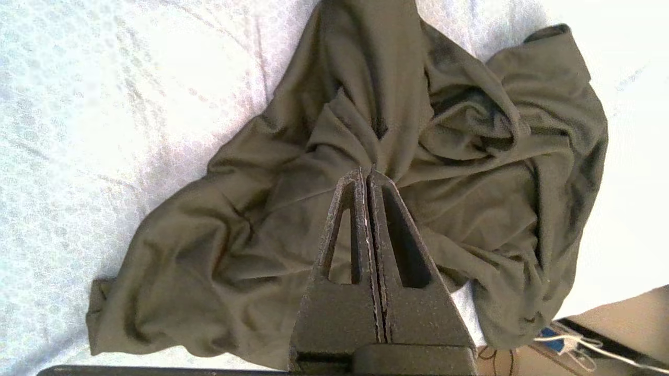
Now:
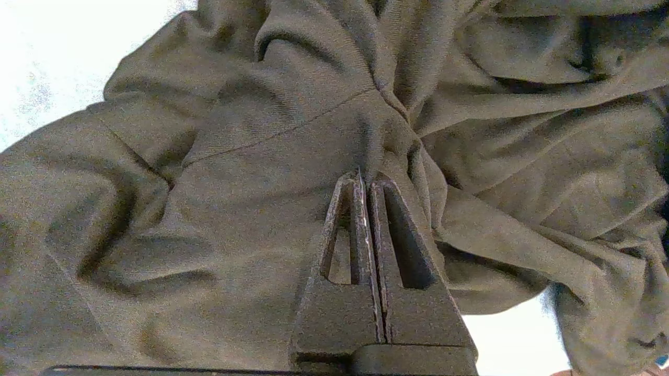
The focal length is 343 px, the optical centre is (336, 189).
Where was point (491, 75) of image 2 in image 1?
[433, 154]
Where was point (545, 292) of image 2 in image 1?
[466, 286]
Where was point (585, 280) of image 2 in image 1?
[489, 277]
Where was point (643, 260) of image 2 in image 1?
[522, 263]
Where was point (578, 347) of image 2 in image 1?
[488, 323]
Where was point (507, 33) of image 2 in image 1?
[441, 133]
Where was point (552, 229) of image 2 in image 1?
[468, 245]
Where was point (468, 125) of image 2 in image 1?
[419, 181]
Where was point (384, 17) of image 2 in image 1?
[382, 139]
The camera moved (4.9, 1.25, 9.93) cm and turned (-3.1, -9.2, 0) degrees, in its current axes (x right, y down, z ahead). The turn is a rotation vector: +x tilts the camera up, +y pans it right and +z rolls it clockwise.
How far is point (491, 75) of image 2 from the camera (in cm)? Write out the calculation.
Same point in image 1: (433, 154)
Lens distortion: small
With the camera's turn undone = (433, 154) rotated by (3.1, 9.2, 0) degrees = (497, 132)
Parallax in y = 132 - 75 = 57 px
Pixels from centre = 132 - 189 = -57 px
Depth = (focal length * move down - pixels from centre * move ahead) / parallax = (343 * 1.25 - (-57) * 9.93) / 57 = (428.75 - (-566.01)) / 57 = 994.76 / 57 = 17.5 cm
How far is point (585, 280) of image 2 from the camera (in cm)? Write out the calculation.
Same point in image 1: (489, 277)
Lens distortion: small
With the camera's turn undone = (489, 277) rotated by (3.1, 9.2, 0) degrees = (558, 264)
Parallax in x = 558 - 585 = -27 px
Pixels from centre = 558 - 336 = 222 px
Depth = (focal length * move right - pixels from centre * move ahead) / parallax = (343 * 4.9 - 222 * 9.93) / (-27) = (1680.7 - 2204.46) / (-27) = -523.76 / (-27) = 19.4 cm
